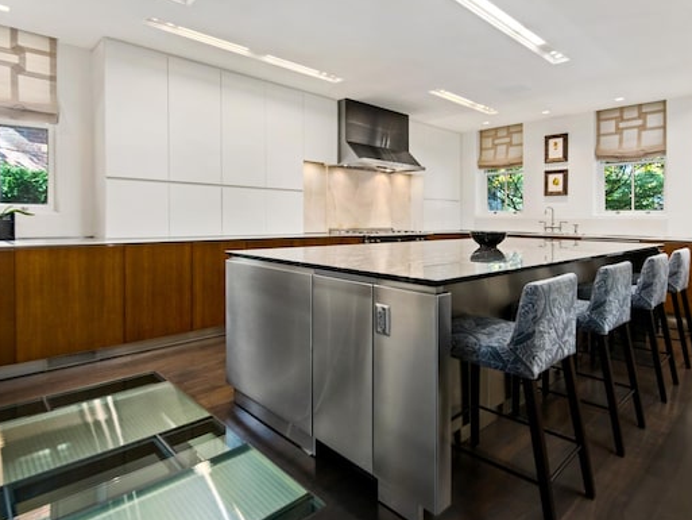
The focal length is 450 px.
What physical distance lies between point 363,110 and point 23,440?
5082 mm

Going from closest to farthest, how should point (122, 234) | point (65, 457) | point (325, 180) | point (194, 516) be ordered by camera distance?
point (194, 516) < point (65, 457) < point (122, 234) < point (325, 180)

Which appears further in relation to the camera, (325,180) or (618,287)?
(325,180)

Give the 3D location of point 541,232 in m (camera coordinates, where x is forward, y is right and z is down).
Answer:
(6.76, 2.98, -0.41)

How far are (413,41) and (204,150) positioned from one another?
2.29m

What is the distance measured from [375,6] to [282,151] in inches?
91.1

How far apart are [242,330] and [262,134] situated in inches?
123

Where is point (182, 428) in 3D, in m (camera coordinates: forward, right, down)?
(2.31, -0.83, 0.86)

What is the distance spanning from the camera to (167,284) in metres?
3.96

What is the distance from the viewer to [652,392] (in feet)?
9.34

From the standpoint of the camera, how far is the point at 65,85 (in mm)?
4146

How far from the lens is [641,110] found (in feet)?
19.1

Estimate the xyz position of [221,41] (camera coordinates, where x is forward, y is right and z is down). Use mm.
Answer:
(4010, -1095, -1934)

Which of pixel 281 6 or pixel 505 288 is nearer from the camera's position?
pixel 505 288

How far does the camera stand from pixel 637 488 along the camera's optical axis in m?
1.81

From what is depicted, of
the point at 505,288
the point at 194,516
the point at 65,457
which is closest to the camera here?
the point at 194,516

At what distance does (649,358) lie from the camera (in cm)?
351

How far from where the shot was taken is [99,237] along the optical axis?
13.8 ft

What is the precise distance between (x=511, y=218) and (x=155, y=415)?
20.6 feet

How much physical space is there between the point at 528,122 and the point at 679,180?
2259 mm

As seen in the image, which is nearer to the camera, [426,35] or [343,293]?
[343,293]

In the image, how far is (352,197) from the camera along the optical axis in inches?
254

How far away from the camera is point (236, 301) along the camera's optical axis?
2657mm
